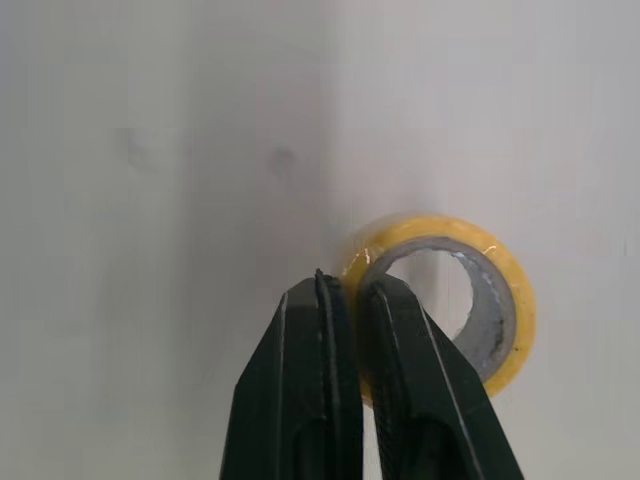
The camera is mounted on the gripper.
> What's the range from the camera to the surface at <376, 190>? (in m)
0.131 m
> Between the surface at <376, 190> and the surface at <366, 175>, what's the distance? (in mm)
6 mm
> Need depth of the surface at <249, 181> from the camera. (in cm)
13.1 cm
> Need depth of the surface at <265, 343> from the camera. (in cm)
6.9 cm
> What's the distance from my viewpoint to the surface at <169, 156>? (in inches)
5.1 in
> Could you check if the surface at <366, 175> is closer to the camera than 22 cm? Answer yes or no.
Yes
